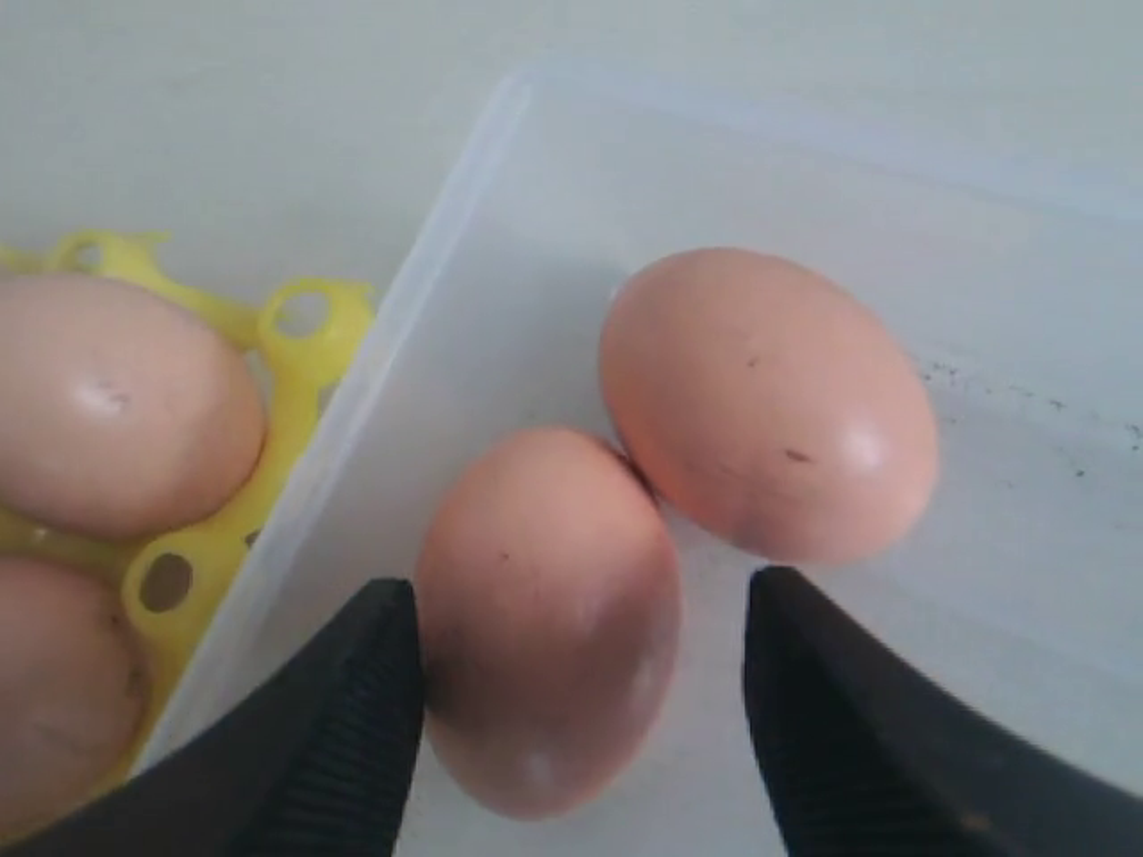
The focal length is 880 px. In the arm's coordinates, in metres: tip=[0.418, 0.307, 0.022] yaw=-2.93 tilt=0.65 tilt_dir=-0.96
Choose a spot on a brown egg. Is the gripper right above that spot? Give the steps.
Brown egg: pixel (549, 606)
Where the gripper would land: (580, 640)
Error right in the image ≈ -0.003 m
Error up in the image ≈ 0.005 m
Image right, in the arm's axes = (cos(yaw), sin(yaw)) = (cos(-2.93), sin(-2.93)) = (-0.978, -0.210)
Image up, in the arm's axes = (-sin(yaw), cos(yaw)) = (0.210, -0.978)
Move = error right · image right + error up · image up = -0.003 · (-0.978, -0.210) + 0.005 · (0.210, -0.978) = (0.004, -0.004) m
New position = tip + move = (0.418, 0.307) + (0.004, -0.004) = (0.422, 0.303) m
Distance to move = √(0.004² + (-0.004)²) = 0.006 m
Lined up (within 0.02 m)? 0.006 < 0.02, so yes
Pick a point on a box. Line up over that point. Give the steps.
Box: pixel (1002, 268)
Where the gripper would land: (580, 640)
Error right in the image ≈ 0.068 m
Error up in the image ≈ 0.067 m
Image right, in the arm's axes = (cos(yaw), sin(yaw)) = (cos(-2.93), sin(-2.93)) = (-0.978, -0.210)
Image up, in the arm's axes = (-sin(yaw), cos(yaw)) = (0.210, -0.978)
Move = error right · image right + error up · image up = 0.068 · (-0.978, -0.210) + 0.067 · (0.210, -0.978) = (-0.052, -0.080) m
New position = tip + move = (0.418, 0.307) + (-0.052, -0.080) = (0.366, 0.227) m
Distance to move = √((-0.052)² + (-0.080)²) = 0.095 m
Lined up before moving (within 0.02 m)? 0.095 ≥ 0.02, so no
